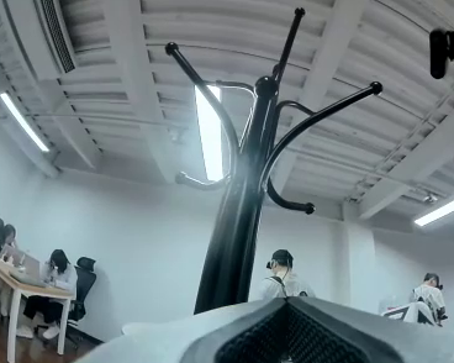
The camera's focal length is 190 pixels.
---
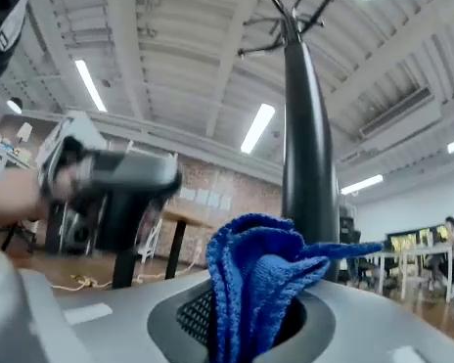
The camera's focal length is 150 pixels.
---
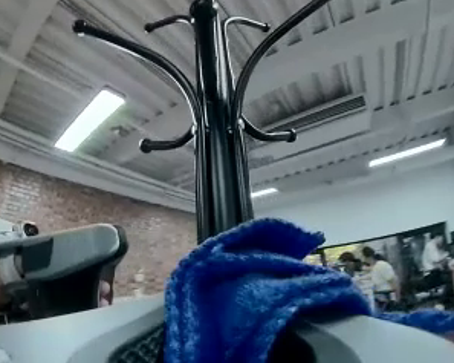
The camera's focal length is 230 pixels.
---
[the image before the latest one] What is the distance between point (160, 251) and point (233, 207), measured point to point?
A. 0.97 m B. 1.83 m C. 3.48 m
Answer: B.
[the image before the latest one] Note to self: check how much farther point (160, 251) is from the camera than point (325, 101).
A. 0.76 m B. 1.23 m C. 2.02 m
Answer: A.
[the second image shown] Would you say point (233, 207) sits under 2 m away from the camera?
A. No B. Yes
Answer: A.
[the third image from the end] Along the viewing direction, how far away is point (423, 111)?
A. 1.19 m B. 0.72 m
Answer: A.
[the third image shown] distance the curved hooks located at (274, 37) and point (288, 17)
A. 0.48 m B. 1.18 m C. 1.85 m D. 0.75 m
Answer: C.
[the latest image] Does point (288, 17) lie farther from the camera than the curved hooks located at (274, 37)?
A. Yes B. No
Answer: A.
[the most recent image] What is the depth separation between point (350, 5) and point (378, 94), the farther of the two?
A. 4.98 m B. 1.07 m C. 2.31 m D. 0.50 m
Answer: B.
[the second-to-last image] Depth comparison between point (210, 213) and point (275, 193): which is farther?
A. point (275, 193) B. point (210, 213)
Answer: A.
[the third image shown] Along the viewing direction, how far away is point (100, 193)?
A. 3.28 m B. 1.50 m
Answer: A.
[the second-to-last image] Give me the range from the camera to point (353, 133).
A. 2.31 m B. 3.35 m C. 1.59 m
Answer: A.
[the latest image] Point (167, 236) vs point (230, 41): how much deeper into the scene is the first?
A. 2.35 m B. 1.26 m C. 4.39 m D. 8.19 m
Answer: A.
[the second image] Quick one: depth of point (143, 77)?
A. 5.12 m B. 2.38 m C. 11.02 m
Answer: B.
